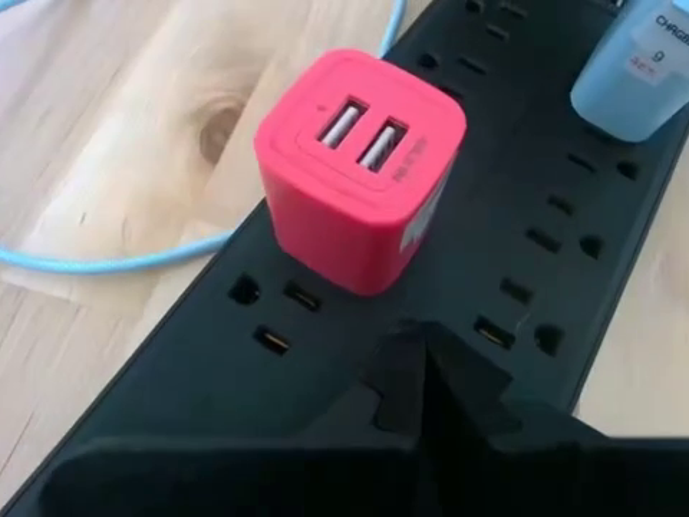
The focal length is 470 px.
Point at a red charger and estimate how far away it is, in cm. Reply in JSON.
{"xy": [359, 137], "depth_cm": 9.9}
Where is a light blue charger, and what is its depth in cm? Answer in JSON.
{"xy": [675, 40], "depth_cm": 12.1}
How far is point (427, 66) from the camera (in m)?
0.16
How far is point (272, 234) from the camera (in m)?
0.13
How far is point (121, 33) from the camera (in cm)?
15.9
